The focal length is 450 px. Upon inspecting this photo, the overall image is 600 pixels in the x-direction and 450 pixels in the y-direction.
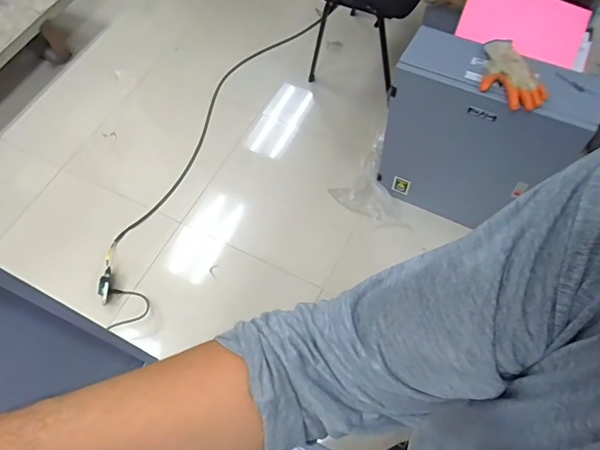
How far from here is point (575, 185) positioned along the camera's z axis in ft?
0.71

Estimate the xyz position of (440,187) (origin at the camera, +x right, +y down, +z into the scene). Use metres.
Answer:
(0.475, -0.126, 1.517)

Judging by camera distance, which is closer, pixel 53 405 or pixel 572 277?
pixel 572 277

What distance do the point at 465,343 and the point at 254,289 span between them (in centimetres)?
138.9

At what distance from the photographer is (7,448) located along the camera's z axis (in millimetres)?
258

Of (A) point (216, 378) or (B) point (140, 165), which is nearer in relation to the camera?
(A) point (216, 378)

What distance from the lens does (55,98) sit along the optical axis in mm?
2077

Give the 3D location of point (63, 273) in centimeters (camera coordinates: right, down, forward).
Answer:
(-100.3, 20.6, 190.8)

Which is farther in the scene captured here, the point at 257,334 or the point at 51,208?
the point at 51,208

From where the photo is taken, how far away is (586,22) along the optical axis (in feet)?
4.57

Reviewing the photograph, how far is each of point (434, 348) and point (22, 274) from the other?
203.3 centimetres

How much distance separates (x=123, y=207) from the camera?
5.981 ft

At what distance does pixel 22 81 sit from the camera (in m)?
1.98

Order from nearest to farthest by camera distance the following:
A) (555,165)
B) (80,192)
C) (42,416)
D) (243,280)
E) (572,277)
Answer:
(572,277) → (42,416) → (555,165) → (243,280) → (80,192)

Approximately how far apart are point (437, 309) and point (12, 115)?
2.22 meters

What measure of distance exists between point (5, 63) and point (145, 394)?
212.0 cm

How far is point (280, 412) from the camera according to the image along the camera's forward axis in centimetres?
29.4

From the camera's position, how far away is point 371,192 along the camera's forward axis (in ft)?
5.38

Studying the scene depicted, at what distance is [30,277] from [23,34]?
3.374 feet

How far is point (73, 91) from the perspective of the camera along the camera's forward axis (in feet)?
6.97

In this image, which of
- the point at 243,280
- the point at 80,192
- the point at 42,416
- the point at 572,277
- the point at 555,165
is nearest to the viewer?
the point at 572,277

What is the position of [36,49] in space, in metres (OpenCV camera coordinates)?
(-1.171, -0.781, 1.997)

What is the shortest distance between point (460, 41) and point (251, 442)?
45.98 inches
